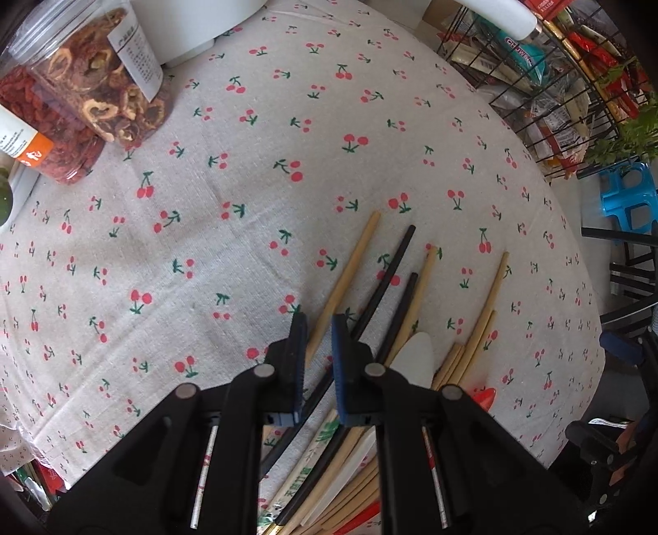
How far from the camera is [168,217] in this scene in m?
0.119

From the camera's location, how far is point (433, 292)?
0.133m

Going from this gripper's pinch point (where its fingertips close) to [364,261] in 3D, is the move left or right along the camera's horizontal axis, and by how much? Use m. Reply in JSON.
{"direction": "right", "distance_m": 0.025}

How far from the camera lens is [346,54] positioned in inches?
5.70

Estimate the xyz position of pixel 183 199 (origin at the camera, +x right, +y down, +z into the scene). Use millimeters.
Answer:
(-73, -32, 121)

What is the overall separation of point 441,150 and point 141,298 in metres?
0.204

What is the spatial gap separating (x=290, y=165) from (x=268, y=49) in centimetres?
10.8

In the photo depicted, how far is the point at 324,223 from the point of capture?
130mm

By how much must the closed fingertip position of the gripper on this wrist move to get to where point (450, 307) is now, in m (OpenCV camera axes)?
(0.079, -0.006, 0.003)

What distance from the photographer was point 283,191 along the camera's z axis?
12.8cm

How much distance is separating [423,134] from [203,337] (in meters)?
0.179

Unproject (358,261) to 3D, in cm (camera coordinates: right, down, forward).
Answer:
(2.1, 0.1, 12.9)

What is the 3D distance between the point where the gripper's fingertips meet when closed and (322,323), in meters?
0.008

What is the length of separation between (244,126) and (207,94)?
42 mm

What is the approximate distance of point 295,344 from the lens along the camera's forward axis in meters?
0.092

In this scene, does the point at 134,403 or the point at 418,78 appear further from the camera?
the point at 418,78

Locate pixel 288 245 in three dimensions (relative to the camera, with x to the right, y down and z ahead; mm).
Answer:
(-15, -7, 126)

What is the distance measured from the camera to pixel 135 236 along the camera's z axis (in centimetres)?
11.5

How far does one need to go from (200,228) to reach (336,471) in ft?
0.527

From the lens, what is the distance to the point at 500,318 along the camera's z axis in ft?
0.449

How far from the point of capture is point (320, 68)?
140 mm

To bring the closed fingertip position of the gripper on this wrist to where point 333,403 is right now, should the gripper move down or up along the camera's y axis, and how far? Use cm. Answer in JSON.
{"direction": "down", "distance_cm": 4.3}

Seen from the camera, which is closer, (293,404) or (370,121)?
(293,404)

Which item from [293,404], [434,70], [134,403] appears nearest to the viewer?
[293,404]

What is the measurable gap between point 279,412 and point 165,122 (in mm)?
168

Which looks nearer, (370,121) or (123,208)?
(123,208)

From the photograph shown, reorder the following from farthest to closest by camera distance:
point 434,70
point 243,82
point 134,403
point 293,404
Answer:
point 434,70, point 243,82, point 134,403, point 293,404
